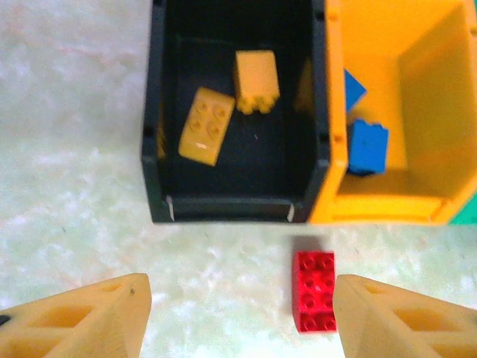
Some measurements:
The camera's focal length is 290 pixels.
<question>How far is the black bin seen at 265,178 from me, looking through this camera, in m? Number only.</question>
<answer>0.261</answer>
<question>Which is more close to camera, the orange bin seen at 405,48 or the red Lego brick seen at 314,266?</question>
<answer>red Lego brick</answer>
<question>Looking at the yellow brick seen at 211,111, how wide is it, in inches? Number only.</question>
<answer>1.3</answer>
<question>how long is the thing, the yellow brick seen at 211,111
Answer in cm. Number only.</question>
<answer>6.0</answer>
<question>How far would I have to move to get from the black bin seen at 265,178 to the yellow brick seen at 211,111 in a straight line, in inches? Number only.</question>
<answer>2.9</answer>
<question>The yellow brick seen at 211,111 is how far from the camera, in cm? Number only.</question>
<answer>24.4</answer>
